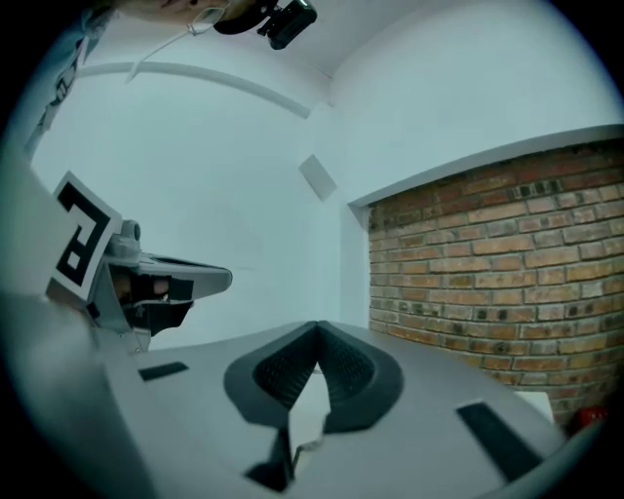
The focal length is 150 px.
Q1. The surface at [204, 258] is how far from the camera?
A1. 18.8 in.

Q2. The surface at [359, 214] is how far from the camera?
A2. 31.3 in.

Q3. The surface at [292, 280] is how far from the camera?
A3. 26.8 in.

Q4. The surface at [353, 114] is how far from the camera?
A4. 29.3 in.

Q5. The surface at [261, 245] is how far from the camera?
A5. 24.4 in.

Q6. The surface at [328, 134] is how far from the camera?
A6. 29.3 in.

